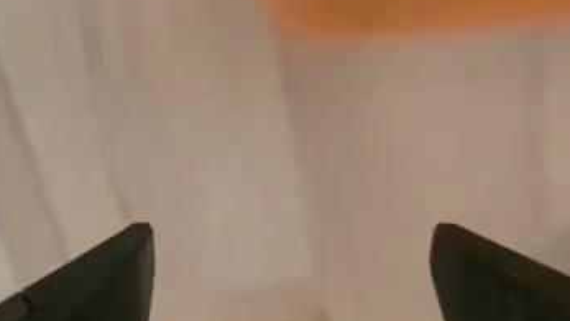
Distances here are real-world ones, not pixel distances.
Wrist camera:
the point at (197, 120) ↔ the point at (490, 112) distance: 0.107 m
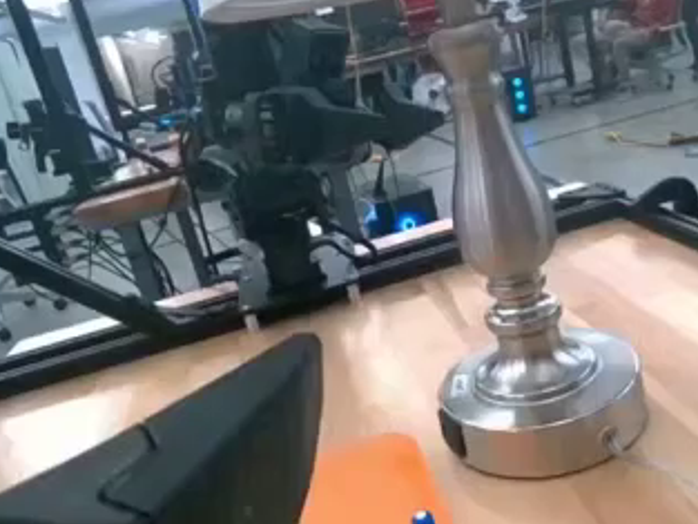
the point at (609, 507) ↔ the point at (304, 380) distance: 0.307 m
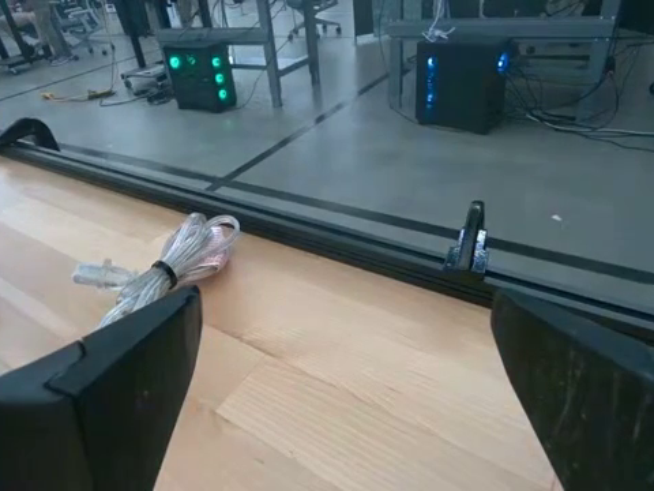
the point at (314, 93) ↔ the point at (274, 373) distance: 3.221 m
